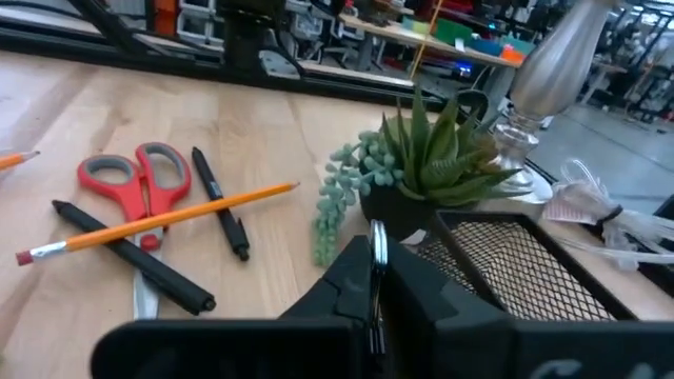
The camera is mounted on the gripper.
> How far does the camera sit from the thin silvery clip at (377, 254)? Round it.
9 centimetres or so.
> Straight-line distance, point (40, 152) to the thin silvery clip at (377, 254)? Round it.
30 centimetres
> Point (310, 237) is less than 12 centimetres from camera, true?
no
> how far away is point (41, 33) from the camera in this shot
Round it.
About 41 centimetres from the camera.
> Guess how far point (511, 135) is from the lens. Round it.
The camera is 35 centimetres from point (511, 135).
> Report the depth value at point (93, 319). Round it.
Close to 17 centimetres.
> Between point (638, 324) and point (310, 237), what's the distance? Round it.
The distance is about 23 centimetres.
